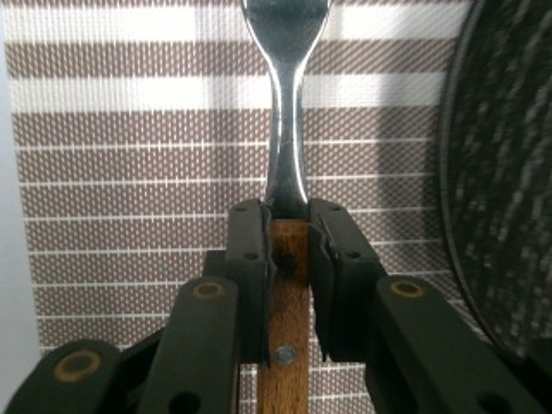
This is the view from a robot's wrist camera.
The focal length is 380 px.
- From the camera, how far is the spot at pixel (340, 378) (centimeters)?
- 15.8 cm
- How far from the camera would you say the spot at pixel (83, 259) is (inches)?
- 5.3 in
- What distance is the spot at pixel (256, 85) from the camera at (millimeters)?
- 130 mm
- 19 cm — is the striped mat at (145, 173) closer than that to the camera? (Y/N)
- Y
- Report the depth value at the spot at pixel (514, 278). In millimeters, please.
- 139 mm
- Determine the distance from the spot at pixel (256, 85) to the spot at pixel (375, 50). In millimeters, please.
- 44 mm
